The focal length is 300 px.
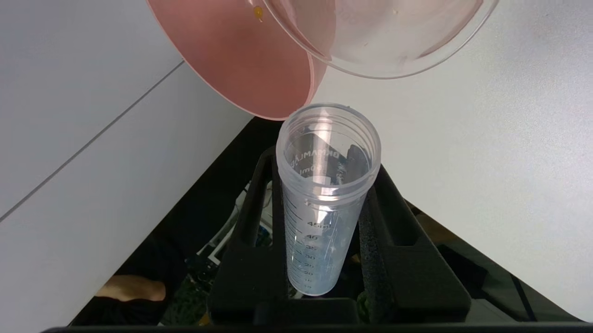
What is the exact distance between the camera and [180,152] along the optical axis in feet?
1.831

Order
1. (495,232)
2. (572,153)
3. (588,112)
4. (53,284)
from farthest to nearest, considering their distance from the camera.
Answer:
(53,284) → (495,232) → (572,153) → (588,112)

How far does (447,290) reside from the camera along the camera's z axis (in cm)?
6.6

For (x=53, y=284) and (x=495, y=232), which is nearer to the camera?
(x=495, y=232)

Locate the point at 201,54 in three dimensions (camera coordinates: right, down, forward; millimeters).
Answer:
(-81, -97, 262)

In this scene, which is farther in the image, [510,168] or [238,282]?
[510,168]

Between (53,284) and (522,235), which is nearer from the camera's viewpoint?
(522,235)

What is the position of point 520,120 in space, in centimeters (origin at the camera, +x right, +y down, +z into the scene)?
(15.7, -3.0, 20.4)

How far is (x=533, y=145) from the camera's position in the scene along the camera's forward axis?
0.700 feet

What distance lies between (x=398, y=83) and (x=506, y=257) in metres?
0.258

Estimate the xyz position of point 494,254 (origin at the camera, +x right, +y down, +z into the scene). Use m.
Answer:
(0.240, 0.108, 0.354)

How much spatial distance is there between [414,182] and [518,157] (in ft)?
0.393

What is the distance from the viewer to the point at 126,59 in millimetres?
322

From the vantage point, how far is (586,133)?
0.608 ft

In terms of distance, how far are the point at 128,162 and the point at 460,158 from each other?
424 millimetres

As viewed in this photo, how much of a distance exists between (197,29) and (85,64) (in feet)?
0.403

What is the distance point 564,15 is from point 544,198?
0.157 m

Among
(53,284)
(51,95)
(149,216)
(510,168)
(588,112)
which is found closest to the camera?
(588,112)

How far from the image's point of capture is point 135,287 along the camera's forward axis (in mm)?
870

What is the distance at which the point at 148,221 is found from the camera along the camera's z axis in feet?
2.019

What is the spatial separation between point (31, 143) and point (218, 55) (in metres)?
0.201

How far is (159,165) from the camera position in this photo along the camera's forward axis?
52.0cm

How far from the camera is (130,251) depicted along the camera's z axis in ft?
2.029
